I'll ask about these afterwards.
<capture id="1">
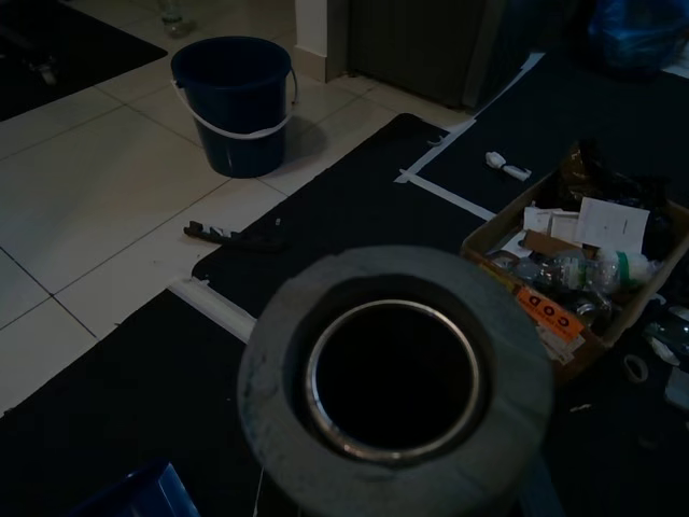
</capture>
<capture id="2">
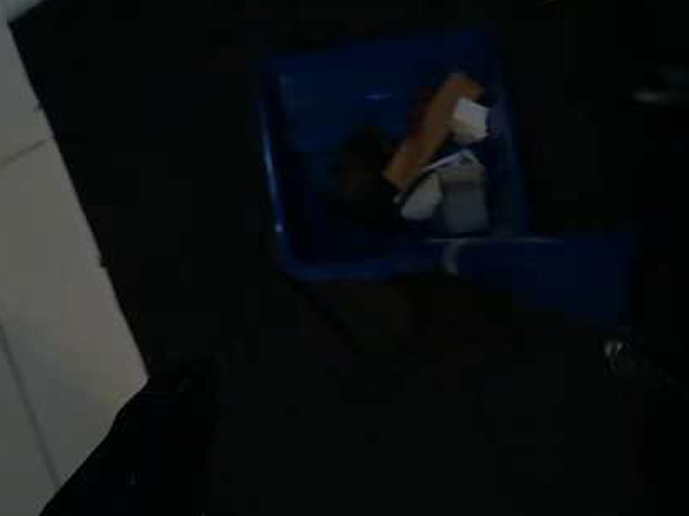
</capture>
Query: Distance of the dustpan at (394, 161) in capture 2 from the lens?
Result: Approximately 71.8 cm
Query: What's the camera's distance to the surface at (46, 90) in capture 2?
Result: Approximately 85.9 cm
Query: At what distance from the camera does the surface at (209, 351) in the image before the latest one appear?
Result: Approximately 88.0 cm
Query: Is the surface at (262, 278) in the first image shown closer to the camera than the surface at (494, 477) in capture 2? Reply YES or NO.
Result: NO
